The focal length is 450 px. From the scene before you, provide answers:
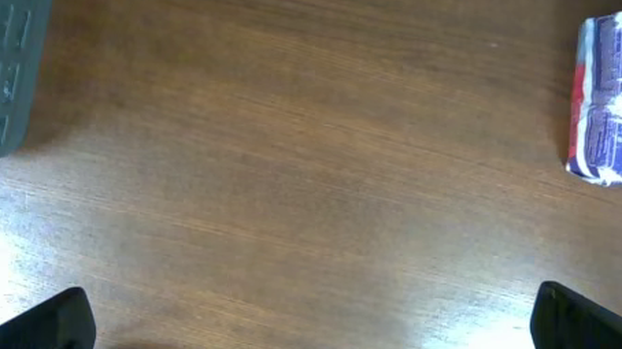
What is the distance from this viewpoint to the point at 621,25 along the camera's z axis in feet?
1.004

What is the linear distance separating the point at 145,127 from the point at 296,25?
0.145 m

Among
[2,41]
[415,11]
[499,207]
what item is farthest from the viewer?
[499,207]

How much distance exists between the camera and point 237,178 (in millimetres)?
361

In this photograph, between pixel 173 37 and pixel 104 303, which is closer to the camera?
pixel 173 37

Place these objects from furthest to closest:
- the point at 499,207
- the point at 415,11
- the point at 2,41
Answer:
the point at 499,207
the point at 415,11
the point at 2,41

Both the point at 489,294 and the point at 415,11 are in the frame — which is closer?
the point at 415,11

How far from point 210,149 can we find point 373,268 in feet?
0.544

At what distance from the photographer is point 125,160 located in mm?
358

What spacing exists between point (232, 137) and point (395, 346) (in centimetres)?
22.4

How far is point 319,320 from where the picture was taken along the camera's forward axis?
380 millimetres

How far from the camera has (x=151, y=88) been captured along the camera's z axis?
35.0 centimetres

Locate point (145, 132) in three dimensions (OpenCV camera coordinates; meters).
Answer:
(-0.132, -0.034, 0.355)

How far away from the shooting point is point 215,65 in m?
0.347

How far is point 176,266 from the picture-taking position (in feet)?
1.220

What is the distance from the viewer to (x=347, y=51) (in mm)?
347

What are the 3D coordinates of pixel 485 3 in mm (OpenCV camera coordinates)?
(138, -136, 342)

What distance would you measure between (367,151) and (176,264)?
7.21 inches

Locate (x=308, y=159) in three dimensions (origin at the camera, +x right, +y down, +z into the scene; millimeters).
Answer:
(-2, -12, 359)

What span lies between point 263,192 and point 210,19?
0.467 ft

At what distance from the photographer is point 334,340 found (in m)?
0.383

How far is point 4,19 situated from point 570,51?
0.413m

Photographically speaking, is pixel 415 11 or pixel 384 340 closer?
pixel 415 11
